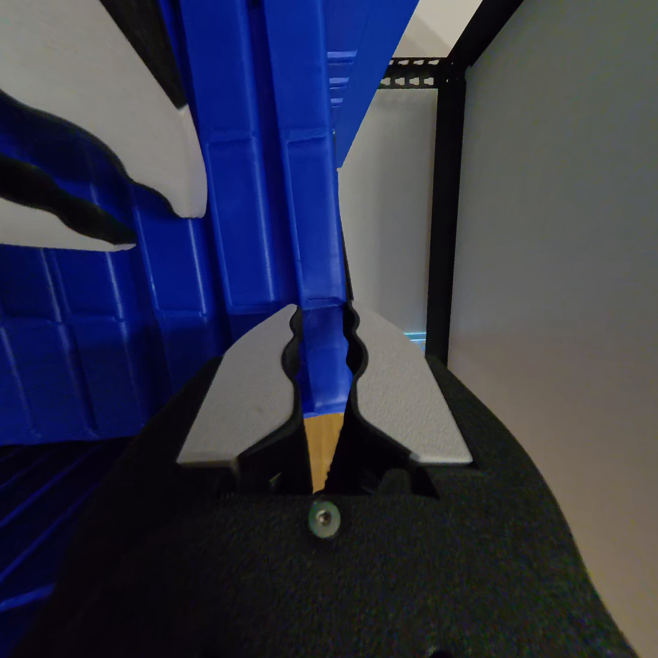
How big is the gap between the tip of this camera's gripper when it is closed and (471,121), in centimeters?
64.4

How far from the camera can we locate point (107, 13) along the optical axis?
53 millimetres

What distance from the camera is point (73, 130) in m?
0.118

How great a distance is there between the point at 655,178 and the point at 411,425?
38.1 centimetres

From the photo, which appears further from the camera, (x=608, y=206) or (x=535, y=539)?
(x=608, y=206)

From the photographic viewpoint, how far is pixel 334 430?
0.463m

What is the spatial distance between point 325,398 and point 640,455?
361mm

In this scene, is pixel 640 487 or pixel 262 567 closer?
pixel 262 567

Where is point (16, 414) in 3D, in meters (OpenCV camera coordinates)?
(-0.162, 0.044, 0.143)

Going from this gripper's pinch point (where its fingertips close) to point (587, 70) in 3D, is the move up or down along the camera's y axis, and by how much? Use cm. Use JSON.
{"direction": "up", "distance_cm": 28.9}

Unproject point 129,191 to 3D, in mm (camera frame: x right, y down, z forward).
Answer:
(-91, -63, 125)

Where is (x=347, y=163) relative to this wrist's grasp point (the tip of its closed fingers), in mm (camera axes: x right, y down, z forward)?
(43, -360, 474)

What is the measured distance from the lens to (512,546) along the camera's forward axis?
0.160 ft

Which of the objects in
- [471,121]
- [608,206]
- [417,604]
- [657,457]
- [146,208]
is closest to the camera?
[417,604]

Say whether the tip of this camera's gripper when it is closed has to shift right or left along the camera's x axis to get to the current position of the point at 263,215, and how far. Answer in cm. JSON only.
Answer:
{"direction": "left", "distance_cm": 2.9}

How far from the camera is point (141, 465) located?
62 mm

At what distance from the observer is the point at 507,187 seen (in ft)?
1.517

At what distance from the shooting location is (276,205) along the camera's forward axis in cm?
12.9

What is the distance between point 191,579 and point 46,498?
17.7cm

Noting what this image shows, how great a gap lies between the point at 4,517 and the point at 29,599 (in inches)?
2.18

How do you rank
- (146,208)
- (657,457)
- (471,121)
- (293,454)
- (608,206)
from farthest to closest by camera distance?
(471,121) > (608,206) > (657,457) > (146,208) > (293,454)

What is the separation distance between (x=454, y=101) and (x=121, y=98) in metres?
0.727

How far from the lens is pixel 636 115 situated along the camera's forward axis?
0.272 meters

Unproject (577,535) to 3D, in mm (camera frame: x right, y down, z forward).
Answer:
(324, 269, 360)

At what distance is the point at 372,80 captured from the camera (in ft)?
0.581

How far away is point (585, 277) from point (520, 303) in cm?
11.2

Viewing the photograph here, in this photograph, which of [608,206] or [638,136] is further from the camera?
[608,206]
